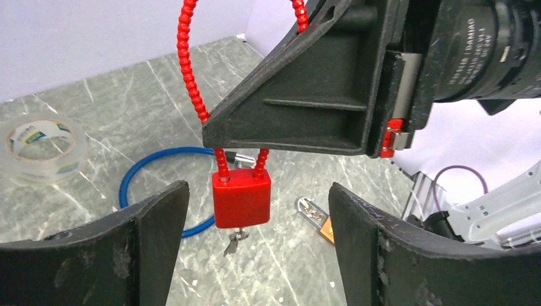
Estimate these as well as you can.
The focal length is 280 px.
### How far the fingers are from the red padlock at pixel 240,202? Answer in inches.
0.6 inches

